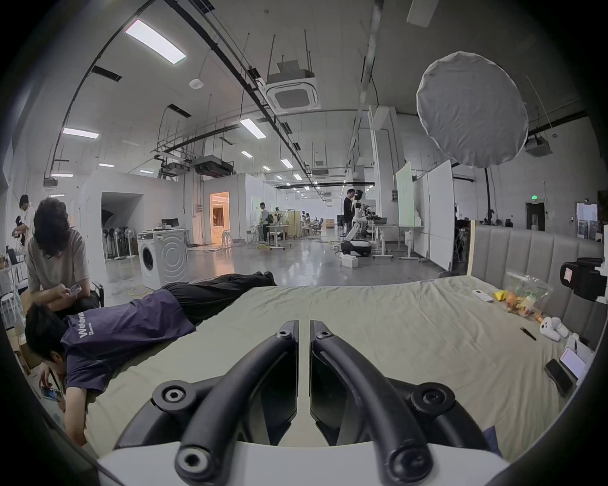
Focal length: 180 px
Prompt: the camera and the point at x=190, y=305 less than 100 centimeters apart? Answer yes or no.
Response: yes

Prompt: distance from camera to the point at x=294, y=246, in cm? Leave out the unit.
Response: 572.0

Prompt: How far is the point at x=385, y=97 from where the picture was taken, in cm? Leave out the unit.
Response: 416.5

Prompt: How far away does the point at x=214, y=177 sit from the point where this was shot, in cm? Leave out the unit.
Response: 683.0

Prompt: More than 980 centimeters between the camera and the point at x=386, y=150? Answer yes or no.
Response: no

